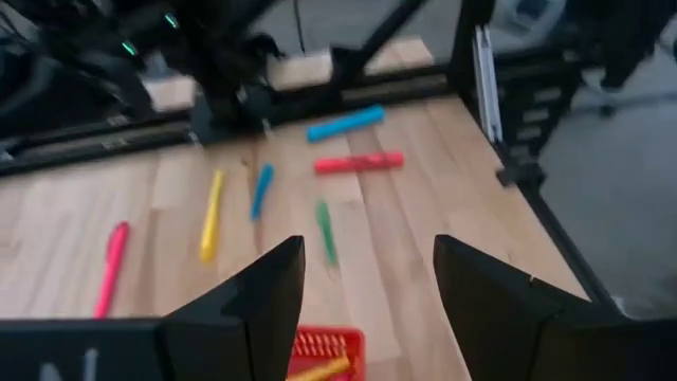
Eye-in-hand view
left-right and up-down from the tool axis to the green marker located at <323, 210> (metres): left by 0.034, down by 0.112
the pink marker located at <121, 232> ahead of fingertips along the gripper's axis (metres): 0.284
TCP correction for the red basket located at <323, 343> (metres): left by 0.027, down by 0.174
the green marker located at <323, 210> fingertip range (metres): 0.324
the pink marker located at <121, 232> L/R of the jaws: left
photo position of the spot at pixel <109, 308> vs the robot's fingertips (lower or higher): lower
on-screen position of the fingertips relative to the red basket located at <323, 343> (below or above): above
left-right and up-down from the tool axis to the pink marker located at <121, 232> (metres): left by 0.286, down by 0.135
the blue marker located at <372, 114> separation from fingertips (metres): 0.432
